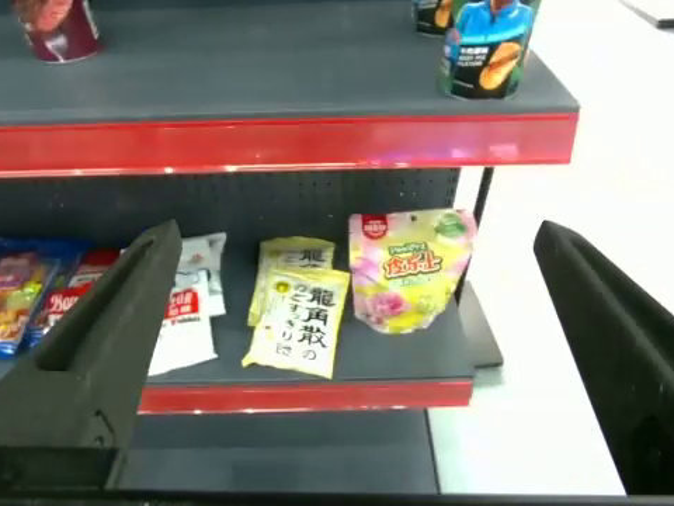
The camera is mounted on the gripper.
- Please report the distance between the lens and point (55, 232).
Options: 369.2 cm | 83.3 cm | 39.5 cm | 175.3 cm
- 83.3 cm
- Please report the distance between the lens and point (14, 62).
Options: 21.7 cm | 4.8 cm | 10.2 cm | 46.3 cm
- 46.3 cm
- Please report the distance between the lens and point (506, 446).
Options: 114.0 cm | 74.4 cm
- 114.0 cm
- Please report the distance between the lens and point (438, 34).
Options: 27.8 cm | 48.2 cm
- 48.2 cm
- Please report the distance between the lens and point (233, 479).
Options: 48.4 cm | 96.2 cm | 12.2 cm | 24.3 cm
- 96.2 cm
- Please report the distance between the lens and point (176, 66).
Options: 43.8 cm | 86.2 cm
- 43.8 cm
